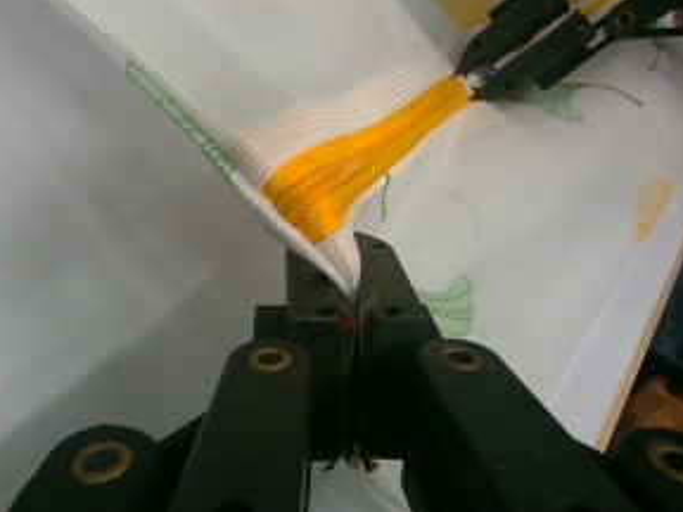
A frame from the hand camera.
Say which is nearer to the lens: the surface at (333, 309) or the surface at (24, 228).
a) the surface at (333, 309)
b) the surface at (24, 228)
a
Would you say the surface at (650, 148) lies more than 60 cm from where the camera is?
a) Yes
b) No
b
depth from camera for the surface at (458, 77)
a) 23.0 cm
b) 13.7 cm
a
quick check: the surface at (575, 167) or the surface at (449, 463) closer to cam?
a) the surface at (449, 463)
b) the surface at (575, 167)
a
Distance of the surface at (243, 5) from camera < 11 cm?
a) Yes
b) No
b
